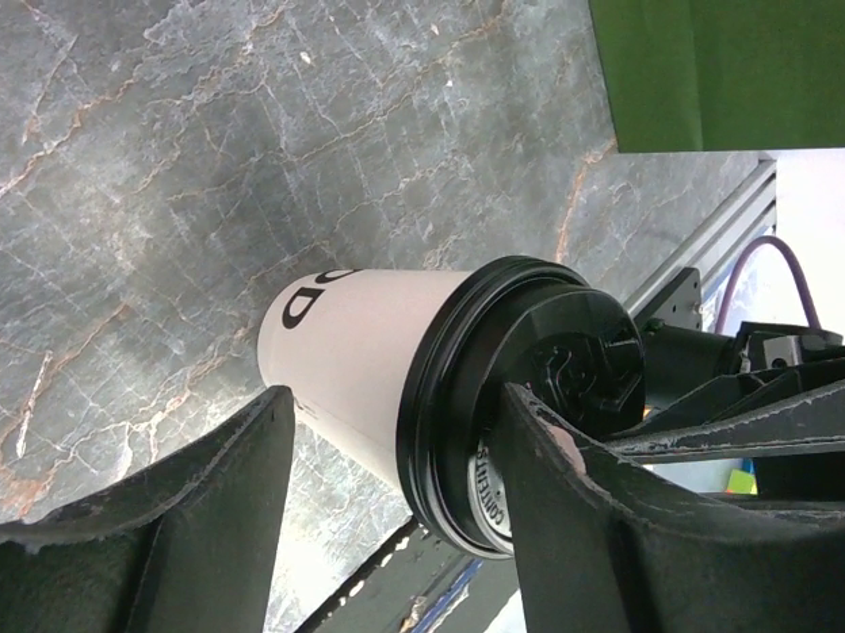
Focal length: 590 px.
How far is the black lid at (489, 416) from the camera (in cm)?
16.6
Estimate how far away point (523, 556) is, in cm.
11.7
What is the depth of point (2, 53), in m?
0.162
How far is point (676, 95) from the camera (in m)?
0.338
